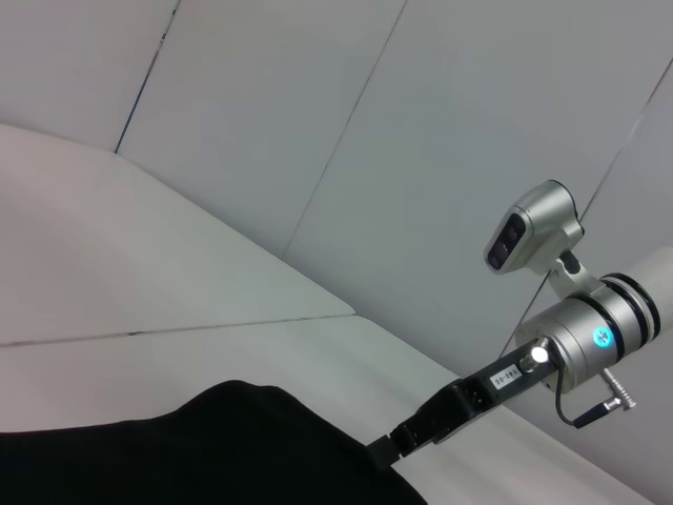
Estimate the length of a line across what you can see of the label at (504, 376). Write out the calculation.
Real size ≈ 2.1 cm
Endpoints: (493, 383), (518, 369)
Size in the image = √((518 − 493)² + (383 − 369)²) = 29 px
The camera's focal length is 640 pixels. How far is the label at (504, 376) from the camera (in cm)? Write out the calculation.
Distance = focal length × real size / size in the image = 640 × 2.1 / 29 = 46.3 cm
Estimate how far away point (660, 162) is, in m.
0.80
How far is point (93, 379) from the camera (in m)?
0.45
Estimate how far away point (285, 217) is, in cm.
100.8
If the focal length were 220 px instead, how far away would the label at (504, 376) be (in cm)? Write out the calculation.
Distance = focal length × real size / size in the image = 220 × 2.1 / 29 = 15.9 cm
